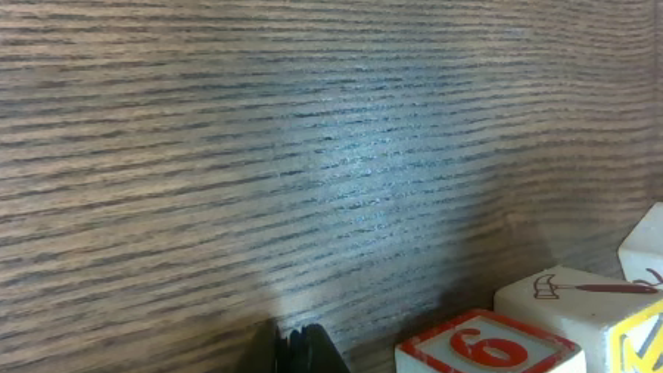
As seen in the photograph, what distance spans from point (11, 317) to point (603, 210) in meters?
0.16

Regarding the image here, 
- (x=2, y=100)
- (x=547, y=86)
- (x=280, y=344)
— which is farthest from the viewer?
(x=547, y=86)

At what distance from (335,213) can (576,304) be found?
0.06 metres

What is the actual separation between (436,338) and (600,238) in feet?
0.25

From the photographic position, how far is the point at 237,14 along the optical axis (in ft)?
0.30

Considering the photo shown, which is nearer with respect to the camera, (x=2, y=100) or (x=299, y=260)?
(x=2, y=100)

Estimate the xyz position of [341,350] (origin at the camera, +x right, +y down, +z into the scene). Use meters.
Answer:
(0.002, 0.037, 0.109)

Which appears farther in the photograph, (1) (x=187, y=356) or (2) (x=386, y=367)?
(2) (x=386, y=367)

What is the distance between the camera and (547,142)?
142mm

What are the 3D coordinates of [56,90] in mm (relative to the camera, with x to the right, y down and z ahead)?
(-46, -16, 76)

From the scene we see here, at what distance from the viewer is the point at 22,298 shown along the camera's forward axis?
0.247ft

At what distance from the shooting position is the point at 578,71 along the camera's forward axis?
0.484 feet

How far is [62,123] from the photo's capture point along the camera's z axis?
3.01 inches

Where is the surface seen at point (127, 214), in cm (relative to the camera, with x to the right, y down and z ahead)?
(-3.7, 0.5, 8.3)

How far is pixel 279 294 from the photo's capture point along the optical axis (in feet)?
0.33

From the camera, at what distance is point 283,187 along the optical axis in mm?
99

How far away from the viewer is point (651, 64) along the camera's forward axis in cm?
16.9

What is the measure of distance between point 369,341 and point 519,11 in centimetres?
9.5

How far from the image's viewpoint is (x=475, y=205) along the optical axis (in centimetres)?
12.9

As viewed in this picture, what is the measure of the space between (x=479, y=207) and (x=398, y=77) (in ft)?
0.14

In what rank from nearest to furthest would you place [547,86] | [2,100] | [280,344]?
1. [2,100]
2. [280,344]
3. [547,86]

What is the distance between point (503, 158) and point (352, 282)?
5.6 centimetres

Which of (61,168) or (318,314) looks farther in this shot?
(318,314)
